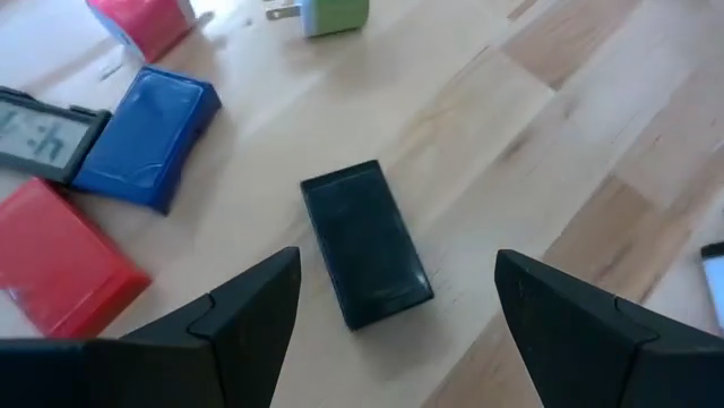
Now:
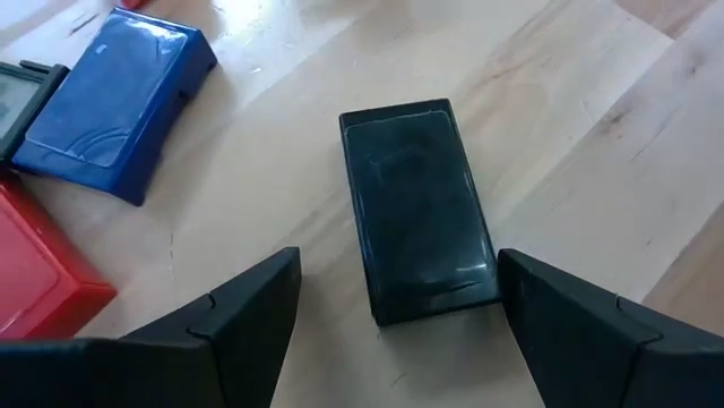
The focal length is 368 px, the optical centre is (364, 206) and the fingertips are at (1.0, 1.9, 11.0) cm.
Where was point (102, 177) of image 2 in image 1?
[142, 195]
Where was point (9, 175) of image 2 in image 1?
[63, 192]
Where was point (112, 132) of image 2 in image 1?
[150, 163]
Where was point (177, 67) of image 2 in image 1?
[194, 113]
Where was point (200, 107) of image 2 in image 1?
[209, 139]
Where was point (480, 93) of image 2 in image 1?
[417, 130]
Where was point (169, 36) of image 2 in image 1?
[187, 88]
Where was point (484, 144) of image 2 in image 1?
[421, 168]
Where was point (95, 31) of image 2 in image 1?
[128, 82]
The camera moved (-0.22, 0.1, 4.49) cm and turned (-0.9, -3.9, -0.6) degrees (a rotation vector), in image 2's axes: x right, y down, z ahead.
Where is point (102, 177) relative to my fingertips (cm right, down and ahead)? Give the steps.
In image 1: (142, 195)
Lens distortion: small
Without the rotation = (142, 195) rotated by (0.9, 3.9, 0.6) degrees = (175, 188)
Disparity in x = 175 - 102 = 73 px
Pixels from centre = 175 - 364 = -189 px
Depth = (focal length · move right - pixels from centre · move ahead) / disparity = (368 · (-0.22) - (-189) · 4.49) / 73 = (-80.96 - (-848.61)) / 73 = 767.65 / 73 = 10.5 cm
Right of the camera = (x - centre x) · depth / focal length = (102 - 364) · 10.5 / 368 = -7.5 cm
Down from the camera = (y - centre y) · depth / focal length = (177 - 206) · 10.5 / 368 = -0.8 cm
Offset = (right, down, depth) - fingertips = (-7.5, -0.8, 10.5) - (1.0, 1.9, 11.0) = (-8.5, -2.7, -0.5) cm
Between the fingers? no
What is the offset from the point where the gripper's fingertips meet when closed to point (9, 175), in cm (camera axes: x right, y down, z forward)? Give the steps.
In image 1: (63, 192)
Lens distortion: small
Without the rotation = (63, 192) rotated by (0.9, 3.9, 0.6) degrees = (103, 184)
Disparity in x = 103 - 9 = 94 px
Pixels from centre = 103 - 364 = -261 px
Depth = (focal length · move right - pixels from centre · move ahead) / disparity = (368 · (-0.22) - (-261) · 4.49) / 94 = (-80.96 - (-1171.89)) / 94 = 1090.93 / 94 = 11.6 cm
Right of the camera ≈ -11.4 cm
Down from the camera ≈ -1.0 cm
Offset = (right, down, depth) - fingertips = (-11.4, -1.0, 11.6) - (1.0, 1.9, 11.0) = (-12.4, -2.9, 0.6) cm
Between the fingers? no
